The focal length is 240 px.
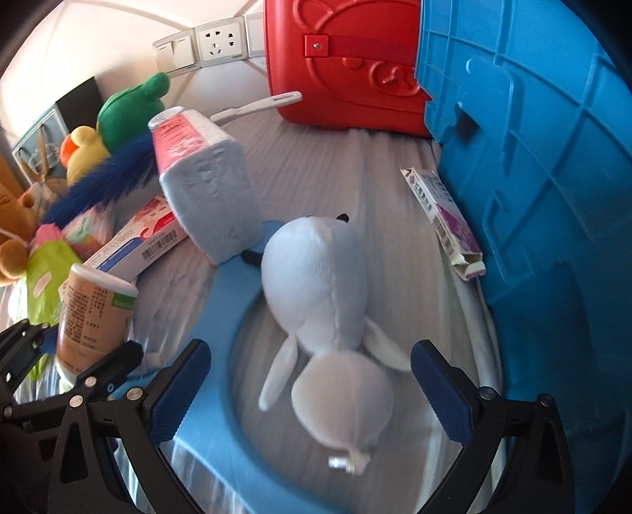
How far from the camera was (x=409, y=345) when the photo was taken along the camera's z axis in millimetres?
142

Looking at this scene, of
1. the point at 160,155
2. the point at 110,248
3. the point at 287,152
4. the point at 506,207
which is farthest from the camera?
the point at 287,152

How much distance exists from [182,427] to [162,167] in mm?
153

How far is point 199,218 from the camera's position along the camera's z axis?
0.13m

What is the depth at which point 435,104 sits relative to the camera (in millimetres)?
138

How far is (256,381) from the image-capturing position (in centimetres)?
13.4

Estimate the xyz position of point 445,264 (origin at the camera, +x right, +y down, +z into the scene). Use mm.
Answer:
(105, -4, 169)

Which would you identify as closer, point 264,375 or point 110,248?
point 264,375

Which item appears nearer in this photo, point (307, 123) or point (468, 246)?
point (468, 246)

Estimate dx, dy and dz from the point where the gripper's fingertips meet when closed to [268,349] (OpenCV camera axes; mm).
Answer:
(-27, 13, 15)

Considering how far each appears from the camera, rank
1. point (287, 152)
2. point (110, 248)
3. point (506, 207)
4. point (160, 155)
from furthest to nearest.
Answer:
point (287, 152), point (110, 248), point (160, 155), point (506, 207)

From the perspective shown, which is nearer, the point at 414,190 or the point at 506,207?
the point at 506,207

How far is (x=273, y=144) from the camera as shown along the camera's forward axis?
0.26 m

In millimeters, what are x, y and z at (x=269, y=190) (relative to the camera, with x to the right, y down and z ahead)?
(-39, -73, 218)

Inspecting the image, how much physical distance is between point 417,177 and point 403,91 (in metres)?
0.12

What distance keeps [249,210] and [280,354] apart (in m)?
0.09

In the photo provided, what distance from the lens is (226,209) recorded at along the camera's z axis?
0.14m

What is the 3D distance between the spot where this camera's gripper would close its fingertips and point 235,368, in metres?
0.05

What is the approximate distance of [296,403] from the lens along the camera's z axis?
101 millimetres

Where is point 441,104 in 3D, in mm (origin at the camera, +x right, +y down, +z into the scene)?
(96, -121, 130)

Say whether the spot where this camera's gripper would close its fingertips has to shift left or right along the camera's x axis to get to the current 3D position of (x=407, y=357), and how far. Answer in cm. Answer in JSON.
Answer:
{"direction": "right", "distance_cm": 6.0}

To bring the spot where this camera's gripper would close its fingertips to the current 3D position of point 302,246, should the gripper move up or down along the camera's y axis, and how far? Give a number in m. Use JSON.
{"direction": "up", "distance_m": 0.047}

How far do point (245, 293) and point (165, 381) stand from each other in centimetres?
9.2

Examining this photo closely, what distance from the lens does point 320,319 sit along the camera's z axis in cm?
11.9

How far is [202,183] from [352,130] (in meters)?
0.23

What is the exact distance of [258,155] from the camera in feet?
0.82

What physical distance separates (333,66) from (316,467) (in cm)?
34.1
